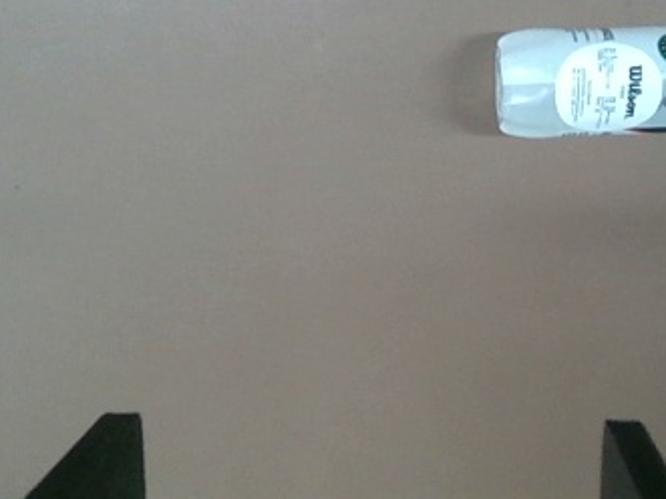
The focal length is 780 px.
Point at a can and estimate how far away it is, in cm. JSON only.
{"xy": [574, 81], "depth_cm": 50.8}
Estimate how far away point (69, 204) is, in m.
0.612
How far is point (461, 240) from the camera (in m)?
0.609
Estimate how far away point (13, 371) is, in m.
0.643
